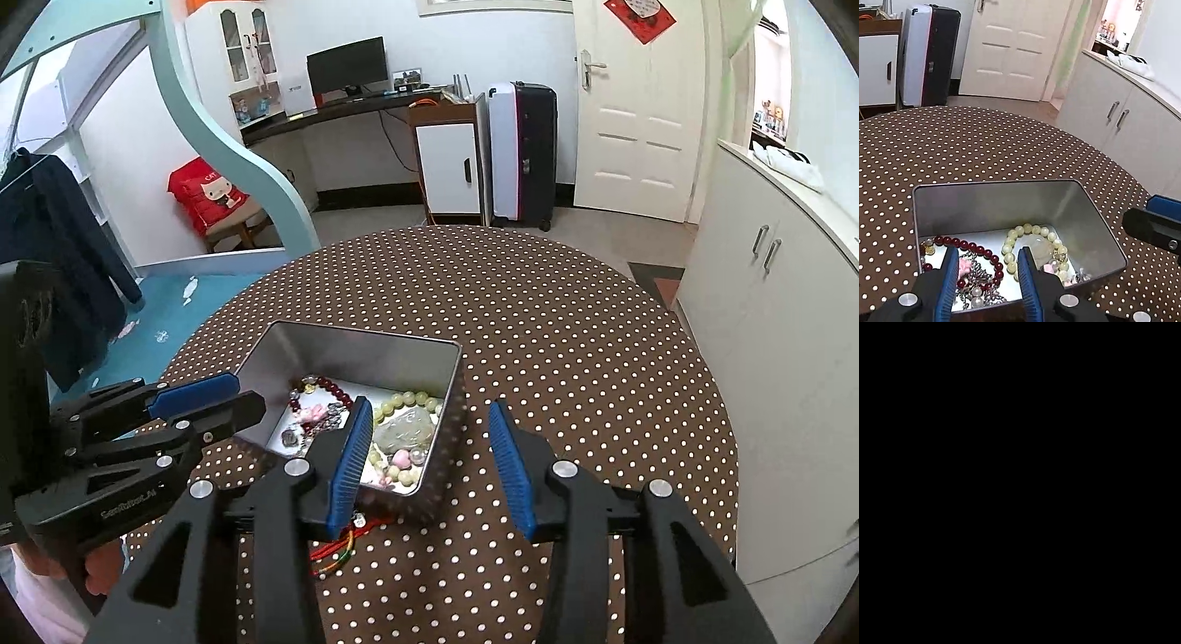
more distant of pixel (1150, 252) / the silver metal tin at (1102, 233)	Pixel (1150, 252)
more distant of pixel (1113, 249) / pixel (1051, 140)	Pixel (1051, 140)
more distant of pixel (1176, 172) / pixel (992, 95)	Pixel (992, 95)
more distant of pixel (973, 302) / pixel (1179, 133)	Pixel (1179, 133)
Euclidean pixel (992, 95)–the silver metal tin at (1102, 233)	2.221 meters
